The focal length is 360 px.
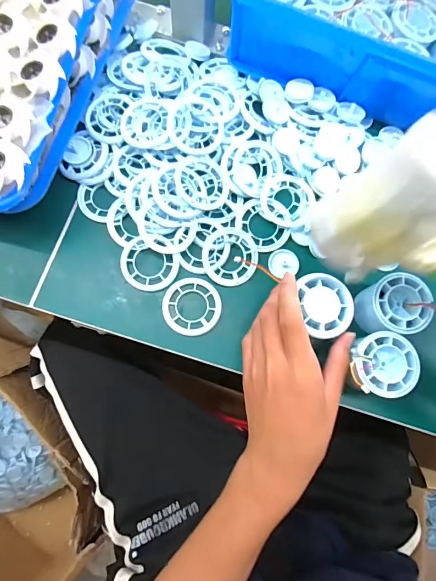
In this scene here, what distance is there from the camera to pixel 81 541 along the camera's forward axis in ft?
2.070

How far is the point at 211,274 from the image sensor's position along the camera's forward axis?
14.29 inches

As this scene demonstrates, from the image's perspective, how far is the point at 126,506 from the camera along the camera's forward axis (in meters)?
0.481

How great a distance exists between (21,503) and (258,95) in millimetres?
1000

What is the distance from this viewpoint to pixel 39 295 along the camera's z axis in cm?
36.3

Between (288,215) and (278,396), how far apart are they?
0.190 meters

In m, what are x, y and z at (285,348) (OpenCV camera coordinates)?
(0.055, 0.048, 0.299)

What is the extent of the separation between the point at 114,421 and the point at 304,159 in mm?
418

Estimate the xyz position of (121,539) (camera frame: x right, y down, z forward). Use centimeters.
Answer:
(-12.6, 32.4, 47.9)

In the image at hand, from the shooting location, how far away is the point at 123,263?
367 mm

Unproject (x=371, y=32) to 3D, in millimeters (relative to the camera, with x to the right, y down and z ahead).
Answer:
(160, -269, 377)

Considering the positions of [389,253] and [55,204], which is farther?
[55,204]

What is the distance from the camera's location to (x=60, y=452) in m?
0.622

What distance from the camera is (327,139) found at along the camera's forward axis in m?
0.392

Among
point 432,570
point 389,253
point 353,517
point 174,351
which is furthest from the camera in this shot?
point 432,570

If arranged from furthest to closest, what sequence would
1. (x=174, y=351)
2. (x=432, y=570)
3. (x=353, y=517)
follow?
(x=432, y=570) > (x=353, y=517) > (x=174, y=351)

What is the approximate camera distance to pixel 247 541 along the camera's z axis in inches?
11.56

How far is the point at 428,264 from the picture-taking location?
9.62 inches

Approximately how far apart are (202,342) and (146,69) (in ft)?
0.952

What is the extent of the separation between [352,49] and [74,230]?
328mm

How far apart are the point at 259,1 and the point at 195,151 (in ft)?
0.472

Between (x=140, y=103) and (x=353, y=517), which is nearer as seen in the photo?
(x=140, y=103)

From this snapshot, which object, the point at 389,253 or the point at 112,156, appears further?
the point at 112,156
